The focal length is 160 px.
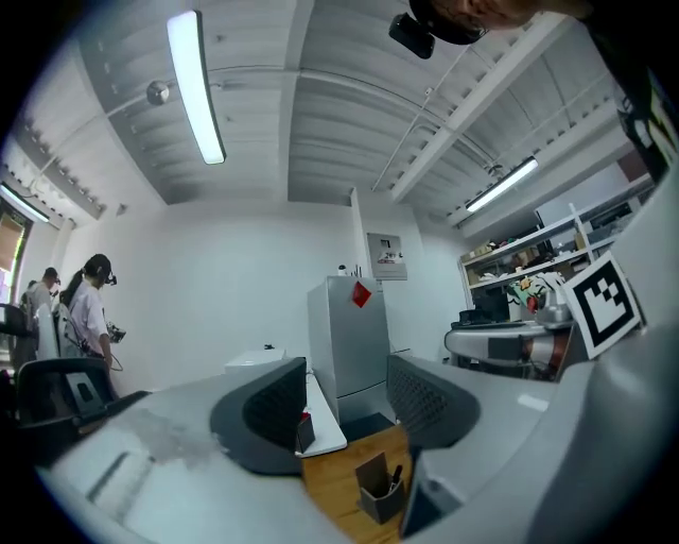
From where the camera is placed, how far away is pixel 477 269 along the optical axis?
211.8cm

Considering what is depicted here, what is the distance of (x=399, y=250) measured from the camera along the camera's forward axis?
177.4cm

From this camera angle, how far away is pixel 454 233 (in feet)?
8.16

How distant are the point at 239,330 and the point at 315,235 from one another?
4.174ft

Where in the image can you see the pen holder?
[377,491]

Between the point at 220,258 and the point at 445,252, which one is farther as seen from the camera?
the point at 445,252

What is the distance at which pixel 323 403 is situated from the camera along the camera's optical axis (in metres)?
0.70

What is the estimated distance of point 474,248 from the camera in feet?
8.45

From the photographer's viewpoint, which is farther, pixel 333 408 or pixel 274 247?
pixel 274 247

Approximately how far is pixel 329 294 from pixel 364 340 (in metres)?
0.41

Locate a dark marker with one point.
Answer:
(395, 478)

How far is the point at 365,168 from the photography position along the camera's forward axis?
1.68 meters

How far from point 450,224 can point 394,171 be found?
5.253ft

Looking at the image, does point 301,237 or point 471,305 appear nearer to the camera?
point 301,237

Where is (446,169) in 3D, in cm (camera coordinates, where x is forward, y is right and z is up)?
(158.2, 130.5, 128.9)

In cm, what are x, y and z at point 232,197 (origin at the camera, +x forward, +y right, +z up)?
(166.5, -135.1, 94.4)

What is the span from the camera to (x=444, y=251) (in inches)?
88.85

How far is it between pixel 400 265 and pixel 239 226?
1.86m

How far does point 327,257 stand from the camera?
1.74 metres
